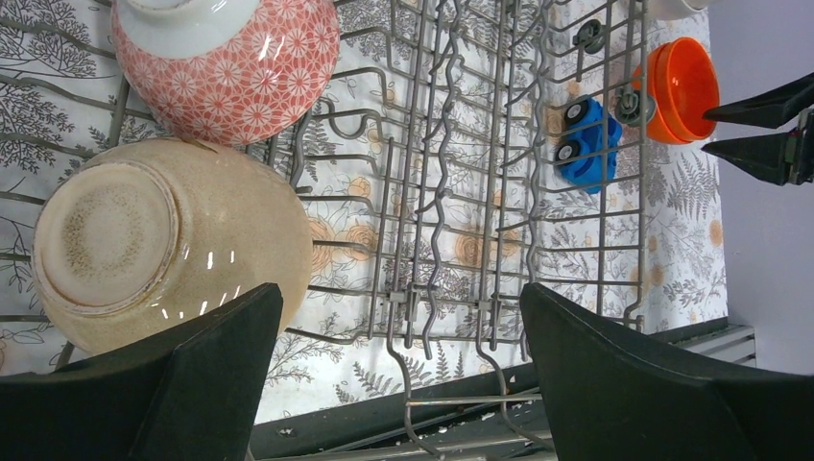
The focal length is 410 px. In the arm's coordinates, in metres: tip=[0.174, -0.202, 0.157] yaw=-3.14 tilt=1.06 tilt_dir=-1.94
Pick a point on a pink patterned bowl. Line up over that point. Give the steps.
Pink patterned bowl: pixel (227, 61)
Where the gripper would land: (285, 276)
Offset right in the image ≈ -0.053 m
Offset up in the image ≈ 0.096 m
Image right, in the arm's axes = (cos(yaw), sin(yaw)) = (cos(-3.14), sin(-3.14)) = (-1.000, -0.002)
Image up, in the arm's axes = (-sin(yaw), cos(yaw)) = (0.002, -1.000)
Move = offset right × image right + offset up × image up = -0.053 × (-1.000, -0.002) + 0.096 × (0.002, -1.000) = (0.053, -0.096) m
Goal = tip + move = (0.174, -0.202) + (0.053, -0.096) = (0.227, -0.298) m
Length of the move = √(0.053² + (-0.096)²) = 0.110 m
Lined up before the move (within 0.02 m)? 0.110 ≥ 0.02, so no
